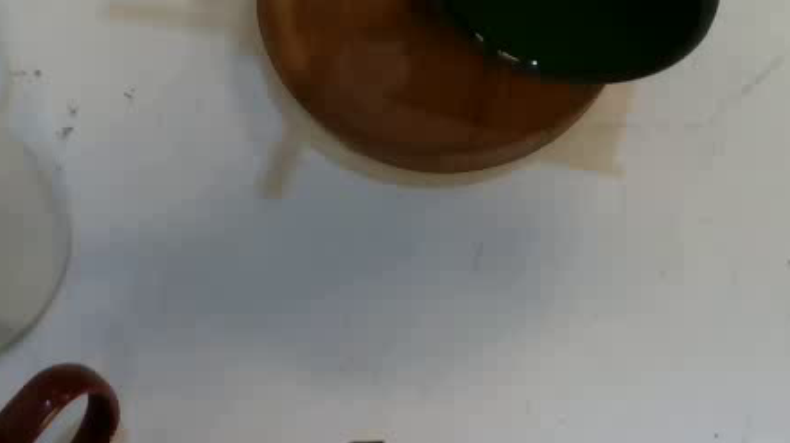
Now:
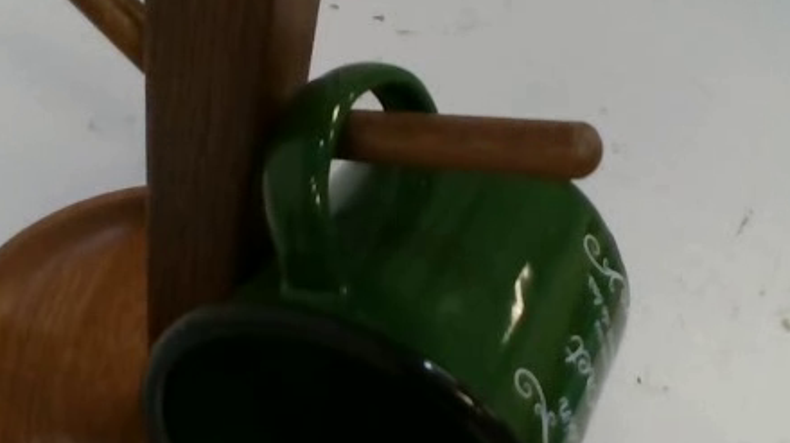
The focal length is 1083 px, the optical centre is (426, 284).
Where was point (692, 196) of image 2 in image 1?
out of view
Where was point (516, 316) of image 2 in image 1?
out of view
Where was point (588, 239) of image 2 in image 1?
out of view
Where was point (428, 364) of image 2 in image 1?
out of view
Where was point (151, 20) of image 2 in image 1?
out of view
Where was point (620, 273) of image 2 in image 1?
out of view
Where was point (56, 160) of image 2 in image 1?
out of view
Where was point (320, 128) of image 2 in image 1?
out of view
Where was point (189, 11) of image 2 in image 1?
out of view
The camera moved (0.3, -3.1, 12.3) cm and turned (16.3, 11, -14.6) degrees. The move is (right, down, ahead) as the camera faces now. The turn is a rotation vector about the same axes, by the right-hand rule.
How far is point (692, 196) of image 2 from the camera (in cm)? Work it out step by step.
Same point in image 1: out of view, so can't triangulate
Estimated depth ≈ 42.1 cm
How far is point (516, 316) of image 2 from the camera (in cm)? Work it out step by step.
Same point in image 1: out of view, so can't triangulate
Estimated depth ≈ 20.8 cm
